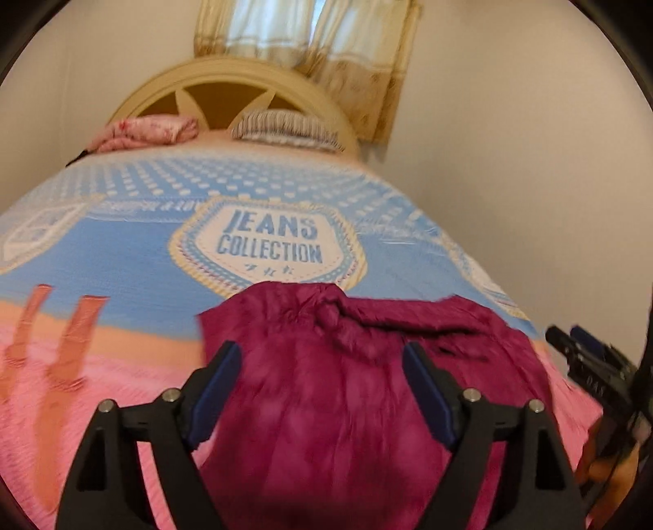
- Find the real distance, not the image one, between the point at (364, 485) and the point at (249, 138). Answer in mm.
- 1363 mm
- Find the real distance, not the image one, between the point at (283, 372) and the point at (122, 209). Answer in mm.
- 483 mm
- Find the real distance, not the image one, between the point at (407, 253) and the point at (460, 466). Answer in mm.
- 468 mm
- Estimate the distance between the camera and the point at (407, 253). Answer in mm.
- 478 mm
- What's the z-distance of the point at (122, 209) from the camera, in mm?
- 391 mm
